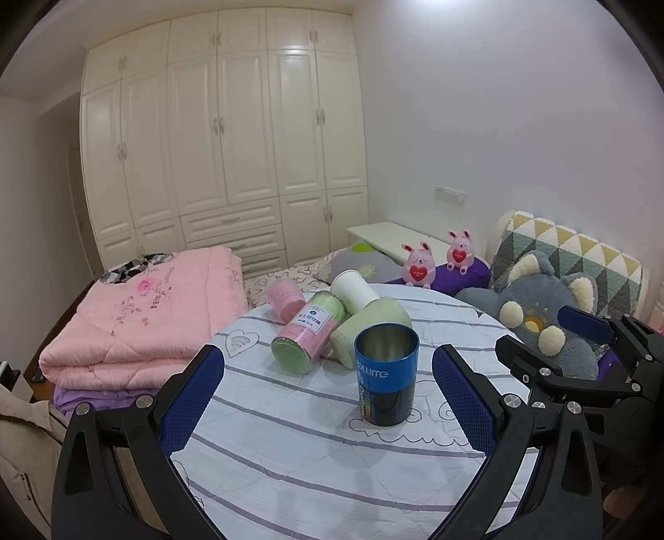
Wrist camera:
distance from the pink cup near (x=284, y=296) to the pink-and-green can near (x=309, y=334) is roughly 0.126m
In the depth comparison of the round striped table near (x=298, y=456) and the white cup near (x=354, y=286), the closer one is the round striped table.
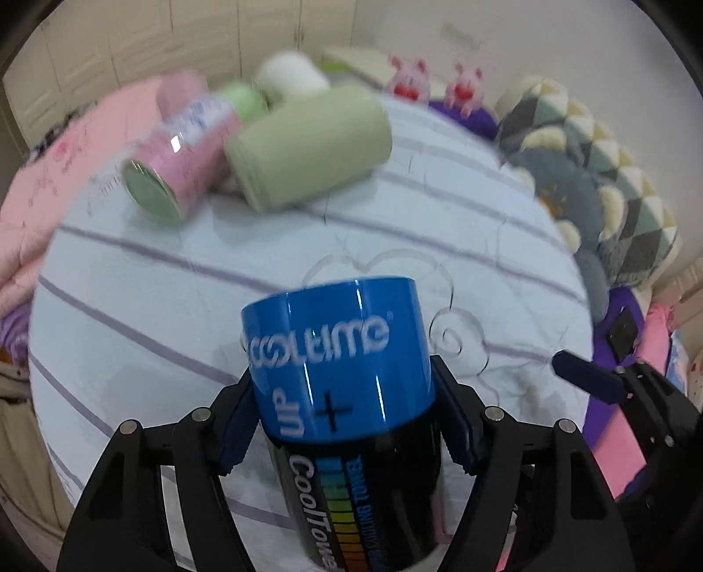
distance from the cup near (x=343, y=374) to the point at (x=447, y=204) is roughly 0.191m
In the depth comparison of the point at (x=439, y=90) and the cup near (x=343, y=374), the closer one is the cup near (x=343, y=374).
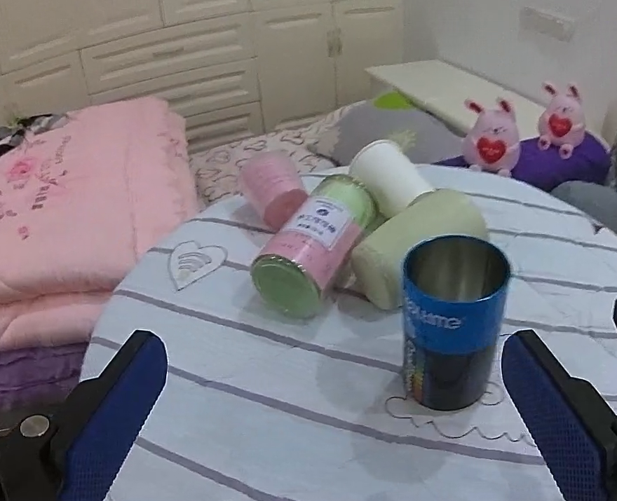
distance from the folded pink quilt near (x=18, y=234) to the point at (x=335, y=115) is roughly 1.252m
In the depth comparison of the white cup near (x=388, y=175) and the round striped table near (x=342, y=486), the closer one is the round striped table.
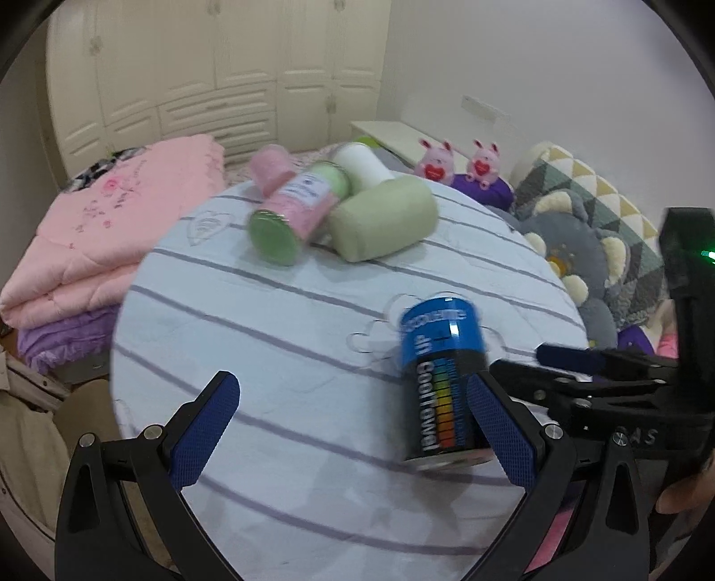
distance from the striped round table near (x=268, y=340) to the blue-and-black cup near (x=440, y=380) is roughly 0.140m
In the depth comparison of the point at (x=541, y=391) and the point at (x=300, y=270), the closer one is the point at (x=541, y=391).
